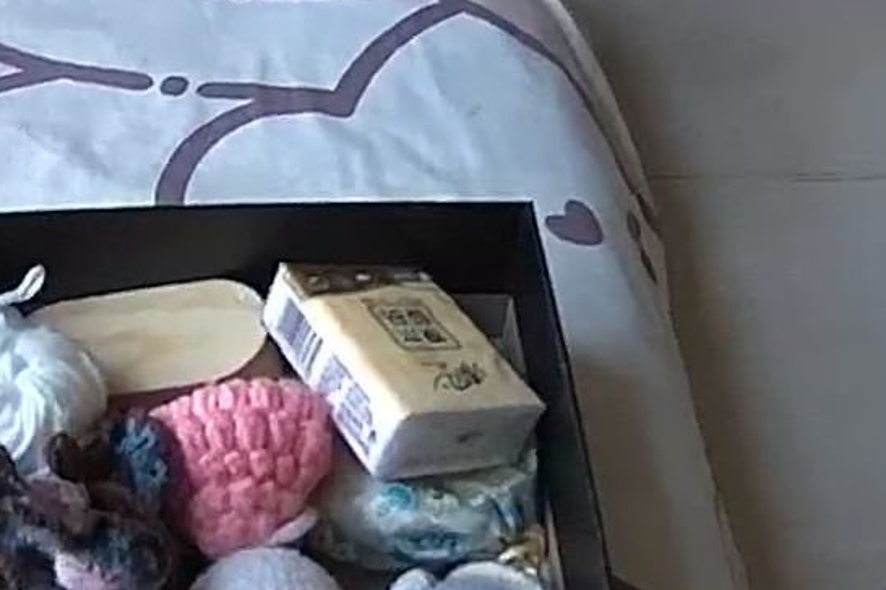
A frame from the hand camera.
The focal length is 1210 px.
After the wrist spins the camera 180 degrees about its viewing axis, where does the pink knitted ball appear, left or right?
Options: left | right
right
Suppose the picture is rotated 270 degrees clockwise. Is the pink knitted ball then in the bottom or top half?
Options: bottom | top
bottom
